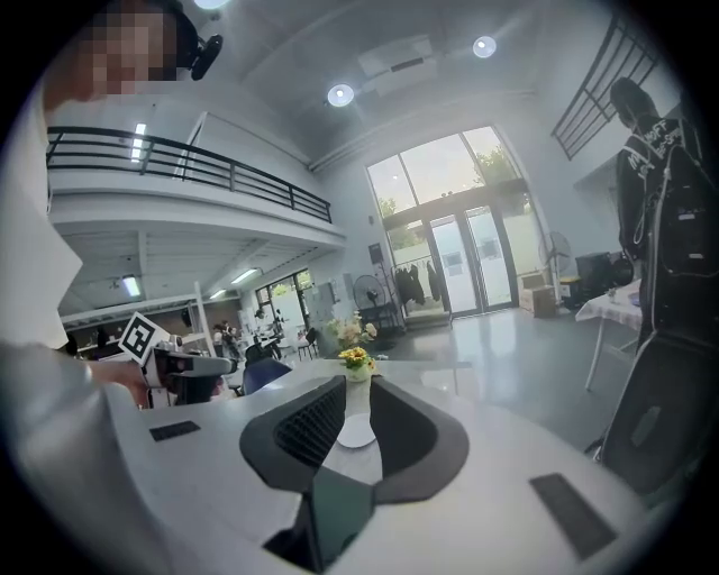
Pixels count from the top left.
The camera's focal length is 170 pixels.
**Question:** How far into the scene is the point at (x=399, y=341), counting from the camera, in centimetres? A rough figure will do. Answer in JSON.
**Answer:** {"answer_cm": 332}

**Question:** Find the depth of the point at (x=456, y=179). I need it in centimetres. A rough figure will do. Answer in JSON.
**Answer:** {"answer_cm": 322}

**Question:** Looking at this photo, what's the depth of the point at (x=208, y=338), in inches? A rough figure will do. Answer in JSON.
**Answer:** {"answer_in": 54}

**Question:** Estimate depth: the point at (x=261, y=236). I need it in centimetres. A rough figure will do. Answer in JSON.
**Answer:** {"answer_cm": 224}

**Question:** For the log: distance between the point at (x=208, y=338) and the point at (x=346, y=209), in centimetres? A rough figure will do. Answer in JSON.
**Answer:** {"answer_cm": 400}

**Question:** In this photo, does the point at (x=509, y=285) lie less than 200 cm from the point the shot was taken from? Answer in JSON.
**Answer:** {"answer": false}

